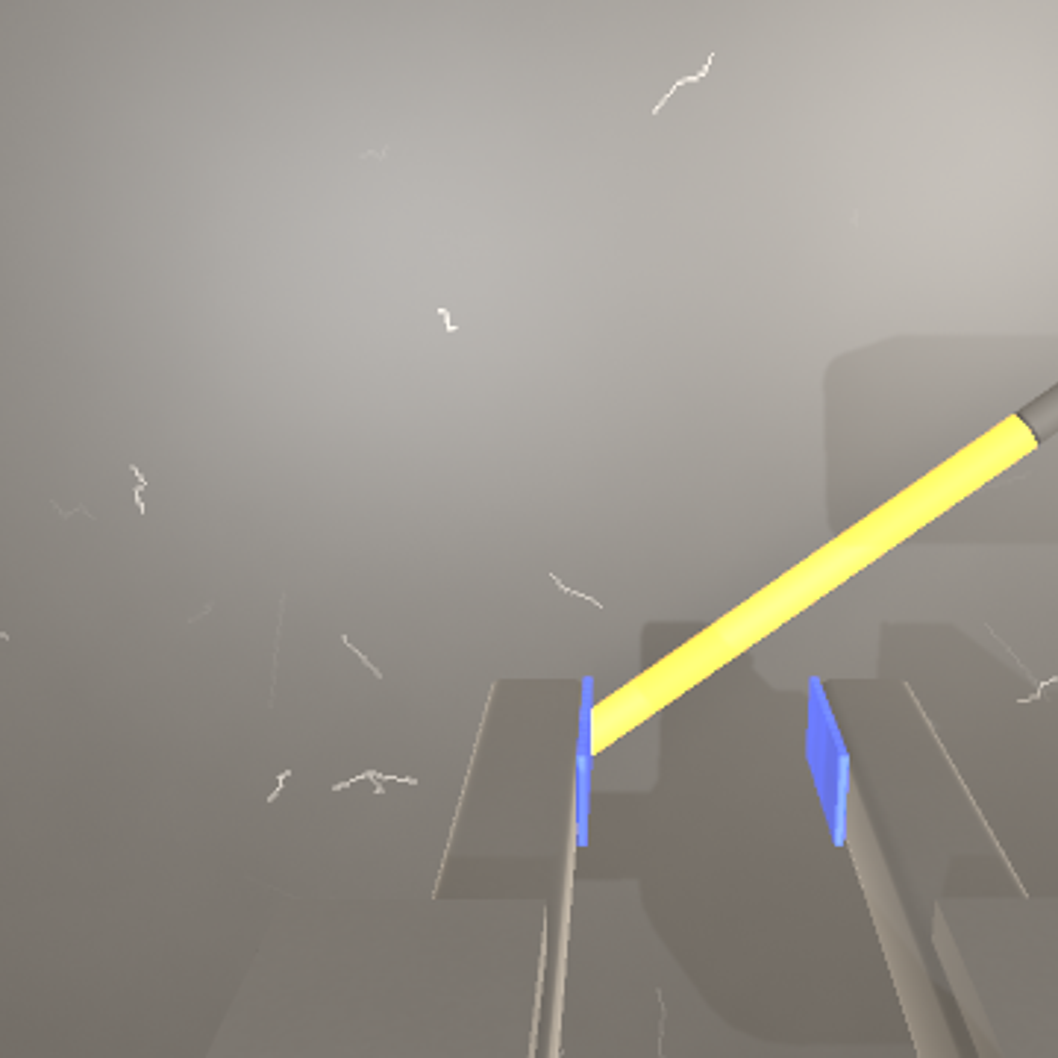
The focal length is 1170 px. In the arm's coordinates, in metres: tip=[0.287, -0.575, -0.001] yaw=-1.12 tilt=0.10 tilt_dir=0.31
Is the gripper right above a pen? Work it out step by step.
Pen: pixel (839, 559)
Where the gripper would land: (670, 580)
Error right in the picture ≈ 0.033 m
Error up in the picture ≈ 0.006 m
Picture right, in the arm's axes = (cos(yaw), sin(yaw)) = (cos(-1.12), sin(-1.12)) = (0.436, -0.900)
Picture up, in the arm's axes = (-sin(yaw), cos(yaw)) = (0.900, 0.436)
Move = error right × picture right + error up × picture up = 0.033 × (0.436, -0.900) + 0.006 × (0.900, 0.436) = (0.020, -0.027) m
Goal = tip + move = (0.287, -0.575) + (0.020, -0.027) = (0.307, -0.602) m
Distance to move = √(0.020² + (-0.027)²) = 0.034 m
Lined up (within 0.02 m)? 0.034 ≥ 0.02, so no
